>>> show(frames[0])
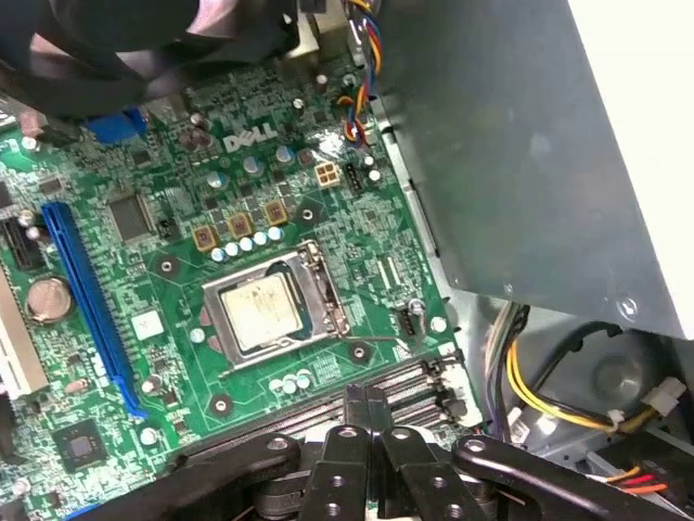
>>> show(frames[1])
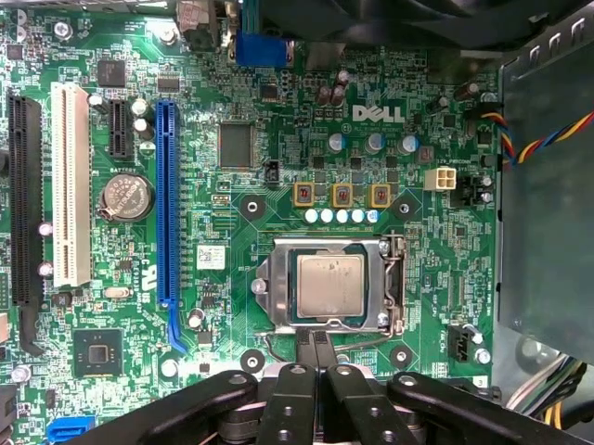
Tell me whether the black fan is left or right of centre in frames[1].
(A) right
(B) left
(A)

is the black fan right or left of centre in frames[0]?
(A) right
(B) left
(B)

